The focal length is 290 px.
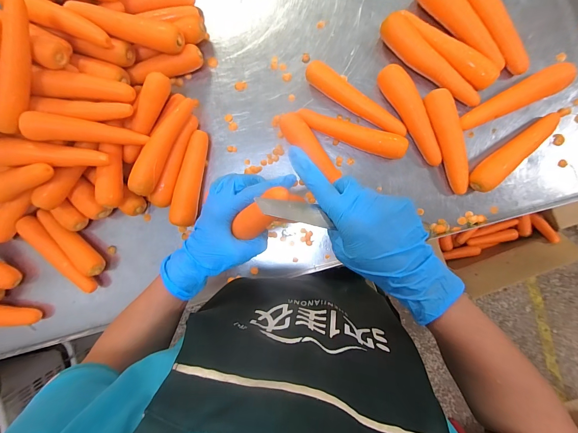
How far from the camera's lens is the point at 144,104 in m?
0.49

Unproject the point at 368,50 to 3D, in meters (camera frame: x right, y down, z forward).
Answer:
(0.141, -0.296, 0.521)

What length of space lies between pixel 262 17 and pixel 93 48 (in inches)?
11.64

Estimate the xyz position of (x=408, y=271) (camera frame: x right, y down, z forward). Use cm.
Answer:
(10.7, 5.0, 26.4)

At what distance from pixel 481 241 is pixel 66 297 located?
135.5 centimetres

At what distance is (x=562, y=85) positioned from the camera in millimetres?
462

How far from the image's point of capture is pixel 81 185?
21.18 inches

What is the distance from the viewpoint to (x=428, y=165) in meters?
0.51

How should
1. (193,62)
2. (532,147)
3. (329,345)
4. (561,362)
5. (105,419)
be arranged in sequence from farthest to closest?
(561,362), (193,62), (532,147), (329,345), (105,419)

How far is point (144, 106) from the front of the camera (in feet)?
1.61

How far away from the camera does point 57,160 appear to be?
458mm

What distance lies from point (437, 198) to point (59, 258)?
702 mm

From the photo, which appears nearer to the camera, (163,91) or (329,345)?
(329,345)

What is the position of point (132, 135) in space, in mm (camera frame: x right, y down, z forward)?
(-270, -139, 504)

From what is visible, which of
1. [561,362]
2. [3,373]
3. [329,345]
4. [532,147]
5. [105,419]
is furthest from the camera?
[561,362]

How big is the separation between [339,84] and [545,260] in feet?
3.27

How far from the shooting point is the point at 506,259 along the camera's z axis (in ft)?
3.41

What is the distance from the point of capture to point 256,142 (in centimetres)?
54.6

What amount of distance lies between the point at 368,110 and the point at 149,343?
1.568ft

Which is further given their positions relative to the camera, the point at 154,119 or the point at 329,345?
the point at 154,119

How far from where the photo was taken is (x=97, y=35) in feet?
1.54

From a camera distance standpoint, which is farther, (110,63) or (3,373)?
(3,373)

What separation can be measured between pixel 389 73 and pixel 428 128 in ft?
0.37
